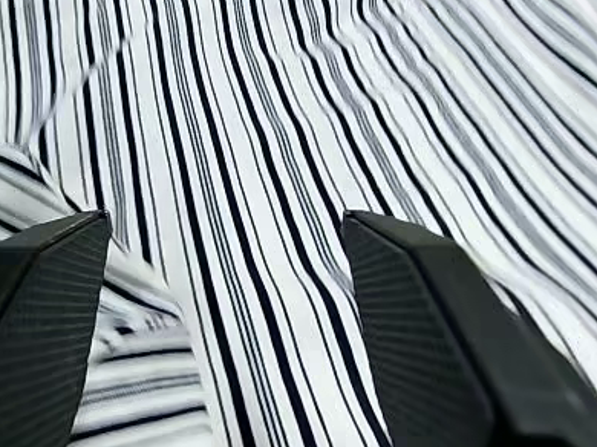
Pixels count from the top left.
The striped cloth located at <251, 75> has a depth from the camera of 215 mm.
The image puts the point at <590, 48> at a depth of 240 mm.
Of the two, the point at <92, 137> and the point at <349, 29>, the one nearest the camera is the point at <92, 137>.
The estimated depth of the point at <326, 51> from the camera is 227 mm.
